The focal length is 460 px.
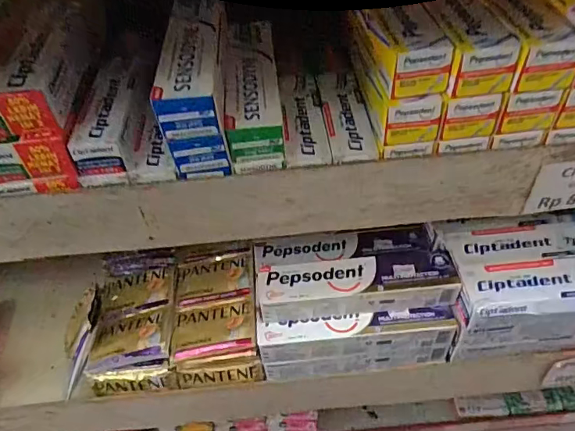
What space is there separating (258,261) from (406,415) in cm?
40.1

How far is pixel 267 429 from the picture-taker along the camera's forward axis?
0.695 m

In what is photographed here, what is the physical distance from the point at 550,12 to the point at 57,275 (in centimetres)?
64.8

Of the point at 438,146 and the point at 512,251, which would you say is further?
the point at 512,251

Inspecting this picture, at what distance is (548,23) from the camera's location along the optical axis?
0.340 meters

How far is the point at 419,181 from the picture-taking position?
40.0 centimetres

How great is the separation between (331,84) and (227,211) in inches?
6.49

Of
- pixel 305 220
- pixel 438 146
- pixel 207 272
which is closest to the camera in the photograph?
pixel 438 146

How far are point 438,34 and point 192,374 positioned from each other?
41.3 cm

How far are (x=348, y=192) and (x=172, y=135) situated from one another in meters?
0.154

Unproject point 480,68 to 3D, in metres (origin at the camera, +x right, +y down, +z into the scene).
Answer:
(0.138, -0.106, 0.330)

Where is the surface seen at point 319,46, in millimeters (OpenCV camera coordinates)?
(34, -179, 487)

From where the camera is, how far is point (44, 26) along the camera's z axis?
1.270 ft

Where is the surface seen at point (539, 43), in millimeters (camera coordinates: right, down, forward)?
(177, -121, 323)

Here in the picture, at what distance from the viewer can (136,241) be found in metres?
0.423

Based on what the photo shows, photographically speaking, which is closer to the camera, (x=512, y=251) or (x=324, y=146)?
(x=324, y=146)

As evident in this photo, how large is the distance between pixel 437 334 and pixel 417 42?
290 mm

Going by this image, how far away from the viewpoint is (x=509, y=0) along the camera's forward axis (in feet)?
1.217

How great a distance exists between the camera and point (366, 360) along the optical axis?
495mm

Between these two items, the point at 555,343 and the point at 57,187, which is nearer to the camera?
the point at 57,187

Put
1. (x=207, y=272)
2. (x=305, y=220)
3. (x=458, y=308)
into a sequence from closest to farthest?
(x=305, y=220) → (x=458, y=308) → (x=207, y=272)

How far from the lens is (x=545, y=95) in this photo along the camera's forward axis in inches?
13.67

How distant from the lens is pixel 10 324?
1.978 ft
